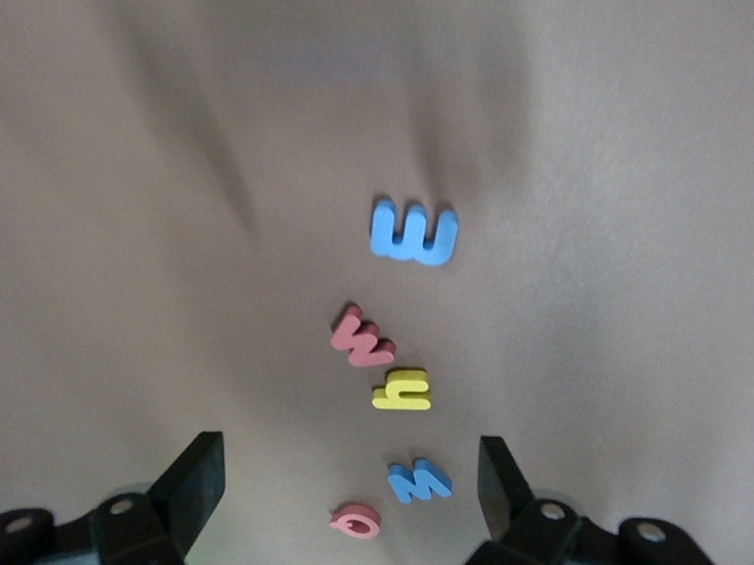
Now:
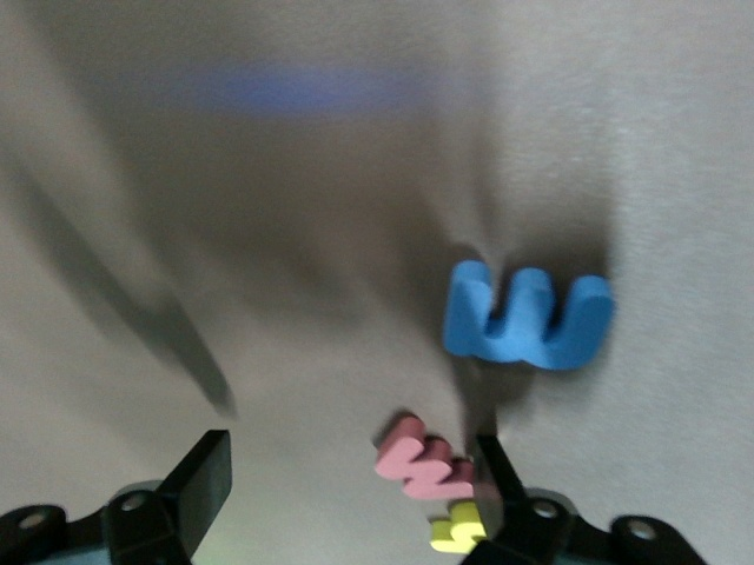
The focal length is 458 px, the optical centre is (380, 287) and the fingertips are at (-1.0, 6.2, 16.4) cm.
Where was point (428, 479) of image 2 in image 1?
[364, 349]
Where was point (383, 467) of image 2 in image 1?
[336, 340]
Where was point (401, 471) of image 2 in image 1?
[347, 343]
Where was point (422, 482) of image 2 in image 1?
[360, 351]
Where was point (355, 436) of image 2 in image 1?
[319, 321]
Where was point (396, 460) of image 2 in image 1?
[344, 333]
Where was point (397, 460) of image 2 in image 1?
[344, 333]
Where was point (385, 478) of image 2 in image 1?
[337, 349]
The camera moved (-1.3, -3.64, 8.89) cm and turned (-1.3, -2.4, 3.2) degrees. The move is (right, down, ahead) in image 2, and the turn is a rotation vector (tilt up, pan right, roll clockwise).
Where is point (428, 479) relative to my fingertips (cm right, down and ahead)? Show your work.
Same point in image 1: (364, 349)
Lens distortion: small
With the camera's turn undone = (364, 349) rotated by (1.3, 2.4, -3.2) degrees = (386, 339)
Shift in y = 339 - 479 = -140 px
Pixels from centre = 339 - 287 = 52 px
Depth = (focal length * move down - pixels from centre * move ahead) / shift = (458 * (-3.64) - 52 * 8.89) / (-140) = (-1667.12 - 462.28) / (-140) = -2129.4 / (-140) = 15.2 cm
Right of the camera = (x - centre x) * depth / focal length = (428 - 380) * 15.2 / 458 = 1.6 cm
Down from the camera = (y - centre y) * depth / focal length = (479 - 287) * 15.2 / 458 = 6.4 cm
Offset = (right, down, depth) - fingertips = (1.6, 6.4, 15.2) - (-1.0, 6.2, 16.4) = (2.6, 0.2, -1.2) cm
If I closed now, would that point be between the fingertips? maybe
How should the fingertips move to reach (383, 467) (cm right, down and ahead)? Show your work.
Same point in image 1: (336, 340)
Lens distortion: small
With the camera's turn undone = (336, 340) rotated by (1.3, 2.4, -3.2) degrees = (358, 331)
Shift in y = 331 - 467 = -136 px
Pixels from centre = 331 - 287 = 44 px
Depth = (focal length * move down - pixels from centre * move ahead) / shift = (458 * (-3.64) - 44 * 8.89) / (-136) = (-1667.12 - 391.16) / (-136) = -2058.28 / (-136) = 15.1 cm
Right of the camera = (x - centre x) * depth / focal length = (383 - 380) * 15.1 / 458 = 0.1 cm
Down from the camera = (y - centre y) * depth / focal length = (467 - 287) * 15.1 / 458 = 5.9 cm
Offset = (right, down, depth) - fingertips = (0.1, 5.9, 15.1) - (-1.0, 6.2, 16.4) = (1.1, -0.3, -1.3) cm
If I closed now, would that point be between the fingertips? yes
